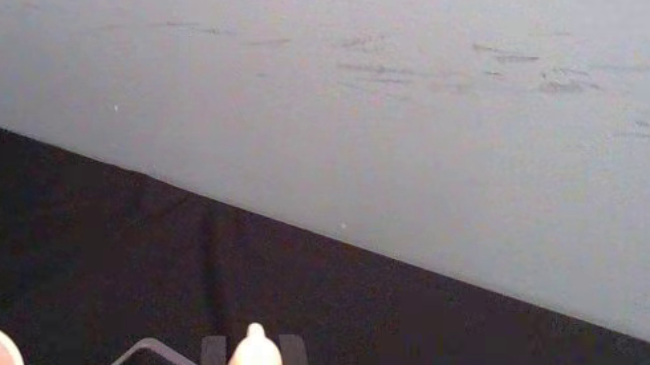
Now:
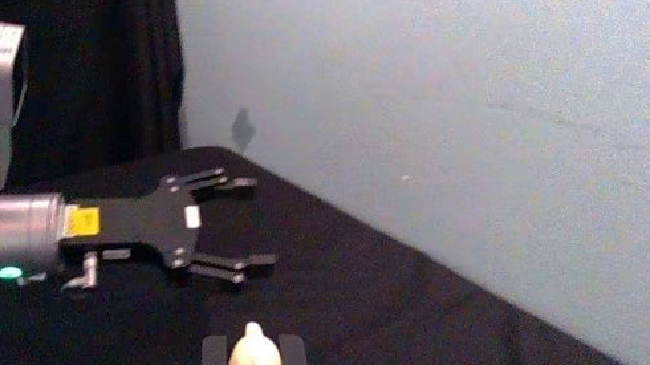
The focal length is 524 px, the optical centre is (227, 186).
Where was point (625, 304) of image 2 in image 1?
[285, 178]
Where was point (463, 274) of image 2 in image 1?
[179, 186]
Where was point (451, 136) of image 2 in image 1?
[141, 60]
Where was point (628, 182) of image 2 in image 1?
[264, 74]
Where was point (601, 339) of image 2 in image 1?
[278, 212]
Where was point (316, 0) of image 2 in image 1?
out of view
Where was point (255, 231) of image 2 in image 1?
out of view
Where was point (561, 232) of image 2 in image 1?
[234, 129]
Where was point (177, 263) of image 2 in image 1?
out of view
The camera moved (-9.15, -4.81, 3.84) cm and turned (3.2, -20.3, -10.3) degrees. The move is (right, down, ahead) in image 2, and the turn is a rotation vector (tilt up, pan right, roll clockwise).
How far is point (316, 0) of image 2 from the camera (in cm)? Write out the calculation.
Same point in image 1: out of view, so can't triangulate
Depth ≈ 62.3 cm
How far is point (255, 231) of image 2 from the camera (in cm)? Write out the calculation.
Same point in image 1: out of view, so can't triangulate
Depth ≈ 63.1 cm
